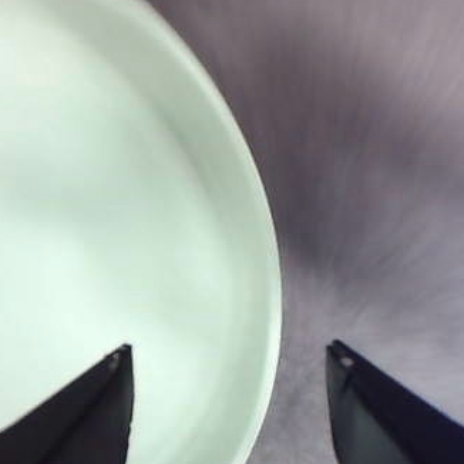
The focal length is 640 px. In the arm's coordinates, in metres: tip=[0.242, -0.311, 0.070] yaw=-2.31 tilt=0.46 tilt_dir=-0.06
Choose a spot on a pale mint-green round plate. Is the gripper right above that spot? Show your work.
Pale mint-green round plate: at (16, 187)
Spot straight below the gripper: (283, 329)
Offset right in the picture ~ -0.087 m
Offset up in the picture ~ 0.042 m
Picture right, in the arm's axes = (cos(yaw), sin(yaw)) = (cos(-2.31), sin(-2.31)) = (-0.674, -0.739)
Picture up, in the arm's axes = (-sin(yaw), cos(yaw)) = (0.739, -0.674)
Move = offset right * picture right + offset up * picture up = -0.087 * (-0.674, -0.739) + 0.042 * (0.739, -0.674) = (0.090, 0.036) m
Target = tip + move = (0.242, -0.311) + (0.090, 0.036) = (0.332, -0.275) m
Distance to move = sqrt(0.090**2 + 0.036**2) = 0.097 m
Lined up (within 0.02 m)? 0.097 >= 0.02, so no
